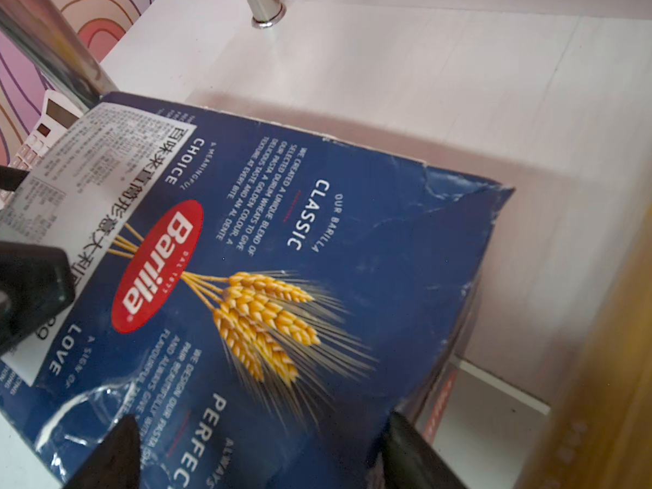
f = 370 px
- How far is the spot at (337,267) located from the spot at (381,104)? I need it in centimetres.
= 15.1
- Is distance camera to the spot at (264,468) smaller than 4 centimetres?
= no
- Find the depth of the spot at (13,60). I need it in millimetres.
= 417
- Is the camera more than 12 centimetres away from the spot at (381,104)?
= yes
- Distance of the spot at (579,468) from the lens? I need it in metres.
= 0.134
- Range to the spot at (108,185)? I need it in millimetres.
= 139
